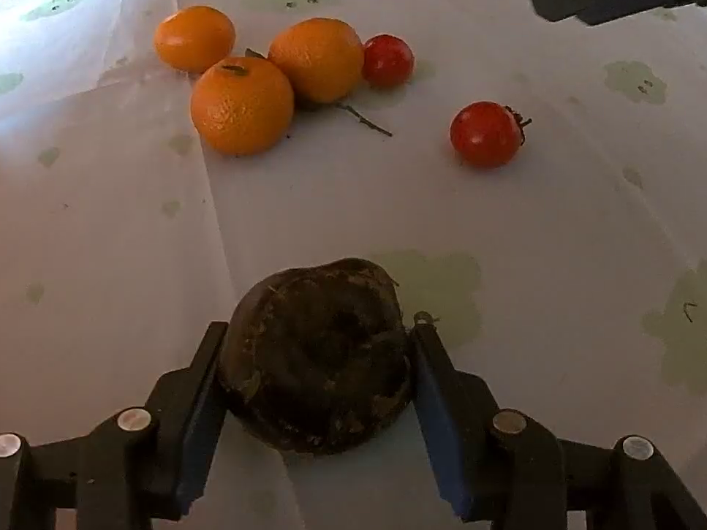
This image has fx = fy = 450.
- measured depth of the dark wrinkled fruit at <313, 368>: 9 cm.
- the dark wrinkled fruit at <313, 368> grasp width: 4 cm.
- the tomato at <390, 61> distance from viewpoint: 19 cm.
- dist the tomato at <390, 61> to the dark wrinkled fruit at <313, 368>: 14 cm.
